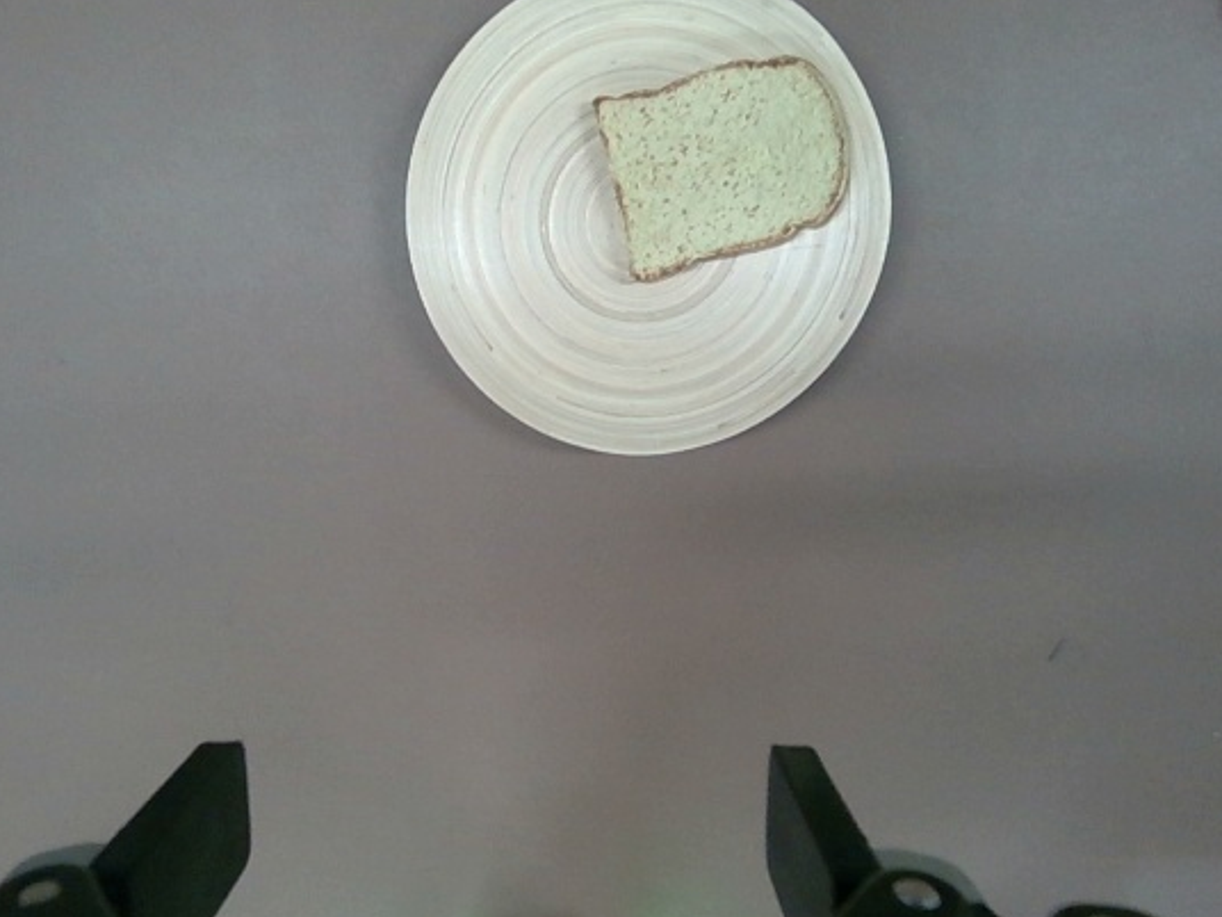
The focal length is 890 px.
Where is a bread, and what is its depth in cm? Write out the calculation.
Position in the image: (726, 158)
Edge pixels: (617, 191), (842, 132)
Apparent size = √((842 - 617)² + (191 - 132)²) = 233 px
Real size ≈ 14.0 cm
Depth = focal length · real size / apparent size = 890 · 14.0 / 233 = 53.5 cm
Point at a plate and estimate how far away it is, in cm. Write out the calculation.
Position in the image: (614, 363)
Edge pixels: (406, 205), (890, 205)
Apparent size = 890 - 406 = 484 px
Real size ≈ 30.4 cm
Depth = focal length · real size / apparent size = 890 · 30.4 / 484 = 55.9 cm
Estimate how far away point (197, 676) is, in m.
0.678
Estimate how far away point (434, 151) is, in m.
0.563
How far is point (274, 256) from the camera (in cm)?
61.0
